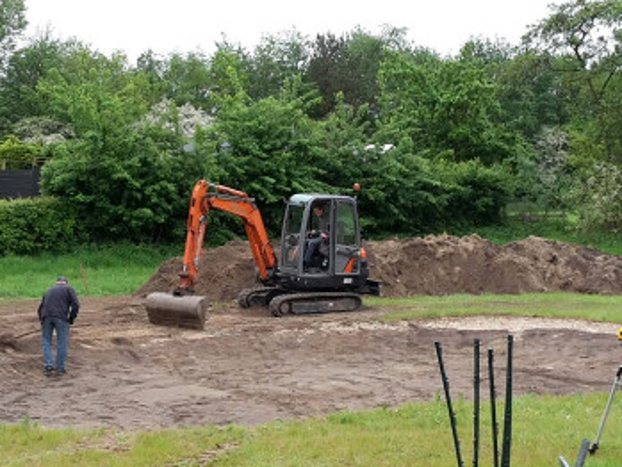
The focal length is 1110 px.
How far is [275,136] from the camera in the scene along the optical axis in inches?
1396

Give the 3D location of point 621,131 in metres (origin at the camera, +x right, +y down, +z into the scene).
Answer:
(10.89, -3.59, 39.93)

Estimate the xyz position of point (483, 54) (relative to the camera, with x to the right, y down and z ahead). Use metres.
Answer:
(11.22, -11.63, 73.64)

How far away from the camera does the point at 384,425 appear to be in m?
12.5

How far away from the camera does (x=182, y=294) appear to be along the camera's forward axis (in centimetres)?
2142

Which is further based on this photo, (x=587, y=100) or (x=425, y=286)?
(x=587, y=100)

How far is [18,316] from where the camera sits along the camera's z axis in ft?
70.8

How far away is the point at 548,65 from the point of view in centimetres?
4254

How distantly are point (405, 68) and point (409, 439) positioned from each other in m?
39.1

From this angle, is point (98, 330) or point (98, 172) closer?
point (98, 330)

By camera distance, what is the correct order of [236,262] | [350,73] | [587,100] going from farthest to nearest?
[350,73]
[587,100]
[236,262]

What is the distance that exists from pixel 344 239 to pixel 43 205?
1134 cm

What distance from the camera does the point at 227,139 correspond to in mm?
34778

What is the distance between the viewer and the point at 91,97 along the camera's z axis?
3285 cm

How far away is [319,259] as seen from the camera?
24174mm

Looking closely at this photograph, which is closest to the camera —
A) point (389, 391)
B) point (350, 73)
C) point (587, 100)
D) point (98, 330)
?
point (389, 391)

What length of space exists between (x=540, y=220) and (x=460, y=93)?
245 inches

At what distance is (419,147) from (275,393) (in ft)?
108

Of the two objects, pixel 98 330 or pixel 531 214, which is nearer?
pixel 98 330

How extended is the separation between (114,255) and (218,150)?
4.71m

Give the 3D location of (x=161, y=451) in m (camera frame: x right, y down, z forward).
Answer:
(-1.53, 2.23, 11.23)

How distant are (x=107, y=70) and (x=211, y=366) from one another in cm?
4014

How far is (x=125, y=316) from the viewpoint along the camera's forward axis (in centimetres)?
2267
